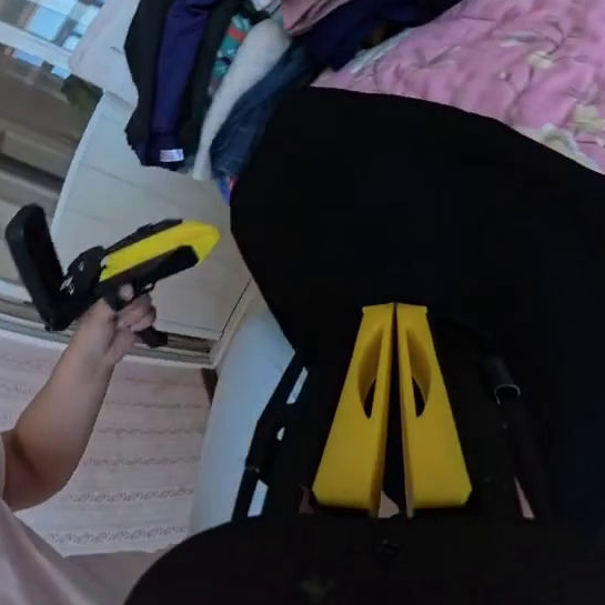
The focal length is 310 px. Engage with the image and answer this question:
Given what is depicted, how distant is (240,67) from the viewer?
2.239 feet

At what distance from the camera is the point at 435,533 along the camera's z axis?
0.141ft

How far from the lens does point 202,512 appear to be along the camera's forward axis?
49.9 centimetres

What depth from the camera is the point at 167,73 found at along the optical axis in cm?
61.3

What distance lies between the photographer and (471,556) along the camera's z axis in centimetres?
3.7

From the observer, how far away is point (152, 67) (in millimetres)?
615

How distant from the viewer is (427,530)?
0.04 m

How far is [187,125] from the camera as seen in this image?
0.68 m
